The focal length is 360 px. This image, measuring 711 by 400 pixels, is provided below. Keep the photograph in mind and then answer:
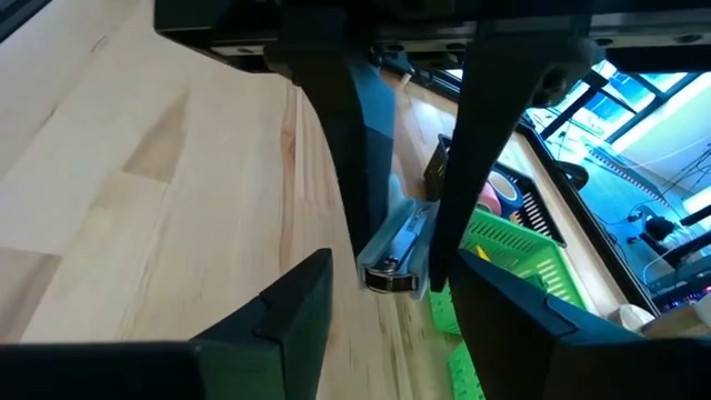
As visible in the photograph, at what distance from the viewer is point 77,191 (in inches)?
8.71

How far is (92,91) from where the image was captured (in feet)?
0.90

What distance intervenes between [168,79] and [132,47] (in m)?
0.05

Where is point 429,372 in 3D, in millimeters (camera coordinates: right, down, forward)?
(50, 129, 267)

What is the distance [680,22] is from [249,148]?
0.29 metres

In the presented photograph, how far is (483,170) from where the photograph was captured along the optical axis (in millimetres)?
106

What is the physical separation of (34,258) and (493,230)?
34.6 cm

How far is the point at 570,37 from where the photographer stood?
8.8 cm

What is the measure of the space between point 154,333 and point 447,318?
203mm

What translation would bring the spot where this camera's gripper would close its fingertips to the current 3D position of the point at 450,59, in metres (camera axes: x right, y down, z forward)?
(0.020, -0.068, 0.018)

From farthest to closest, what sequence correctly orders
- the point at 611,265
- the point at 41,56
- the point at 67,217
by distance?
1. the point at 611,265
2. the point at 41,56
3. the point at 67,217

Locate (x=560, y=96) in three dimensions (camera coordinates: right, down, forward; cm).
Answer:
(5.9, -3.1, 10.6)

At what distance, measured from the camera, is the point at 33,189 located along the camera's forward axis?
210mm

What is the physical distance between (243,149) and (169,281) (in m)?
0.14

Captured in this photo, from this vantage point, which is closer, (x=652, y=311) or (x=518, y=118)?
(x=518, y=118)

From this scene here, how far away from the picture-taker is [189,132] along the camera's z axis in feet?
0.98

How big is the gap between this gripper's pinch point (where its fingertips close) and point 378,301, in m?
0.19

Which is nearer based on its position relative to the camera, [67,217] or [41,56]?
[67,217]

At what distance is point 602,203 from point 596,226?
10.372ft

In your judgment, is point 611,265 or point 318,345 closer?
point 318,345

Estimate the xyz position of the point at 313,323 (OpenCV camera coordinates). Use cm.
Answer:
(-1.1, 2.7, 8.0)

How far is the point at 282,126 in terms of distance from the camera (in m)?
0.37

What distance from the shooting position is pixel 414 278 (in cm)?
10.7

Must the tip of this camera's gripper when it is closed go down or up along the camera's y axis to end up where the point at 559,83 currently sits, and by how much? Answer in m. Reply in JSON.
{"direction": "up", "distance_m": 0.051}

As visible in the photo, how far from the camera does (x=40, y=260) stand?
0.19 metres

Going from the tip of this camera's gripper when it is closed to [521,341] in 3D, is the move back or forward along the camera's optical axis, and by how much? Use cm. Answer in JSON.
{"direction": "back", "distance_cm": 4.1}

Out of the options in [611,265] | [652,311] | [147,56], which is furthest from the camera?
[611,265]
